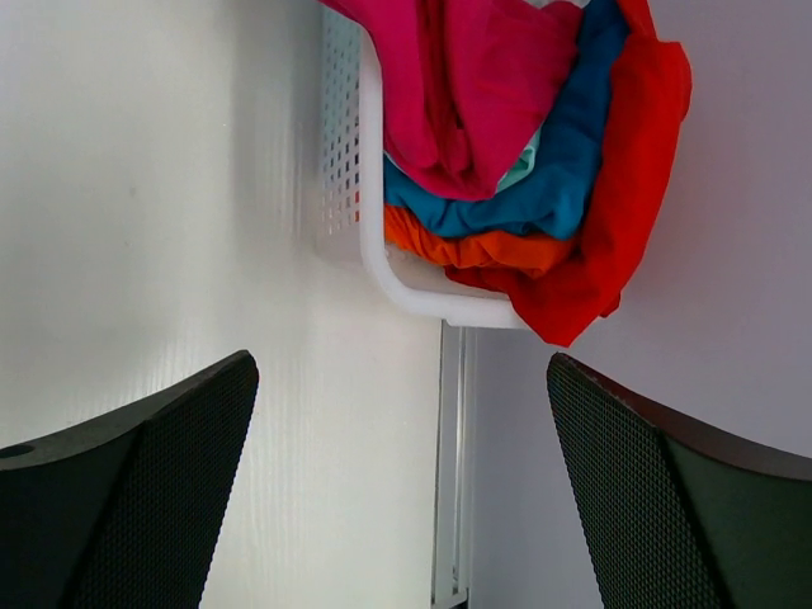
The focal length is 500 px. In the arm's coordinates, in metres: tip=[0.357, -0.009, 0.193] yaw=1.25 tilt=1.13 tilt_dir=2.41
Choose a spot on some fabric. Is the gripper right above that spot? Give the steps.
Fabric: at (475, 70)
Spot straight below the gripper: (203, 357)
Gap right in the image ≈ 0.103 m
Gap up in the image ≈ 0.162 m
Image right, in the arm's axes = (cos(yaw), sin(yaw)) = (cos(1.25), sin(1.25)) = (0.315, 0.949)
Image up, in the arm's axes = (-sin(yaw), cos(yaw)) = (-0.949, 0.315)
Move = gap right × image right + gap up × image up = 0.103 × (0.315, 0.949) + 0.162 × (-0.949, 0.315) = (-0.121, 0.149) m
Goal = tip + move = (0.357, -0.009) + (-0.121, 0.149) = (0.236, 0.140) m
Length of the move = √((-0.121)² + 0.149²) = 0.192 m
Lined up (within 0.02 m)? 0.192 ≥ 0.02, so no
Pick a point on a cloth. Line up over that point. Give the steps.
Cloth: at (560, 303)
Spot straight below the gripper: (203, 357)
Gap right in the image ≈ 0.165 m
Gap up in the image ≈ 0.033 m
Image right, in the arm's axes = (cos(yaw), sin(yaw)) = (cos(1.25), sin(1.25)) = (0.315, 0.949)
Image up, in the arm's axes = (-sin(yaw), cos(yaw)) = (-0.949, 0.315)
Move = gap right × image right + gap up × image up = 0.165 × (0.315, 0.949) + 0.033 × (-0.949, 0.315) = (0.021, 0.167) m
Goal = tip + move = (0.357, -0.009) + (0.021, 0.167) = (0.378, 0.158) m
Length of the move = √(0.021² + 0.167²) = 0.168 m
Lined up before the move (within 0.02 m)? 0.168 ≥ 0.02, so no
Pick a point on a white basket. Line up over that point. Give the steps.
White basket: at (438, 298)
Spot straight below the gripper: (203, 357)
Gap right in the image ≈ 0.087 m
Gap up in the image ≈ 0.032 m
Image right, in the arm's axes = (cos(yaw), sin(yaw)) = (cos(1.25), sin(1.25)) = (0.315, 0.949)
Image up, in the arm's axes = (-sin(yaw), cos(yaw)) = (-0.949, 0.315)
Move = gap right × image right + gap up × image up = 0.087 × (0.315, 0.949) + 0.032 × (-0.949, 0.315) = (-0.003, 0.093) m
Goal = tip + move = (0.357, -0.009) + (-0.003, 0.093) = (0.354, 0.084) m
Length of the move = √((-0.003)² + 0.093²) = 0.093 m
Lined up before the move (within 0.02 m)? 0.093 ≥ 0.02, so no
